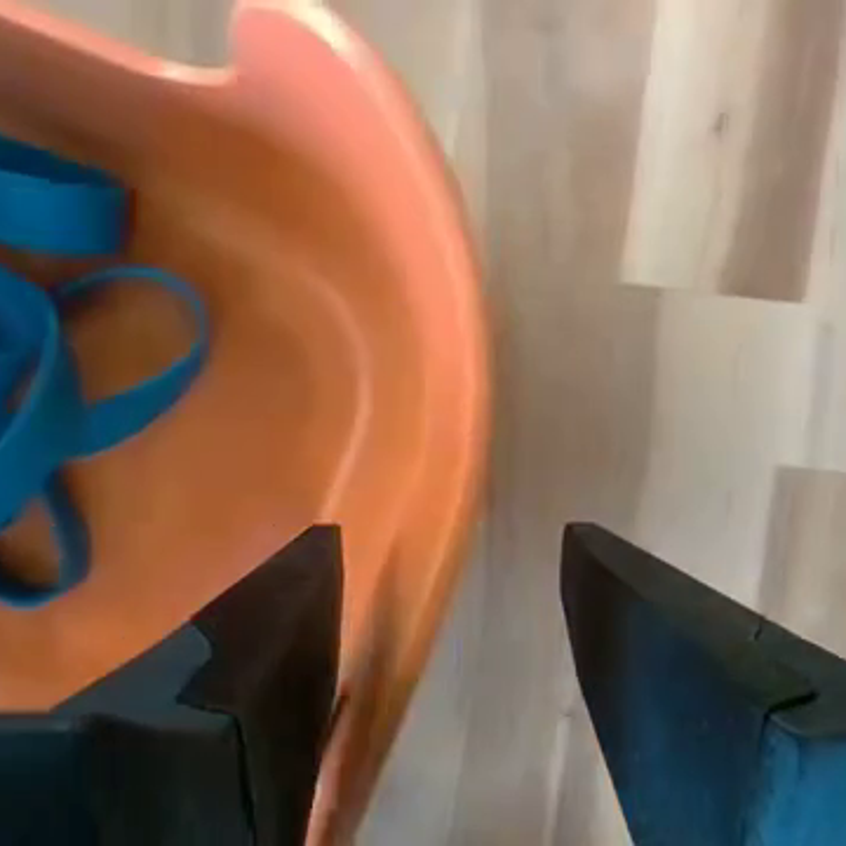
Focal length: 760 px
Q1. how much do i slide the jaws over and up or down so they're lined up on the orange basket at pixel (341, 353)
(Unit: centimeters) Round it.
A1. 2 left and 1 up

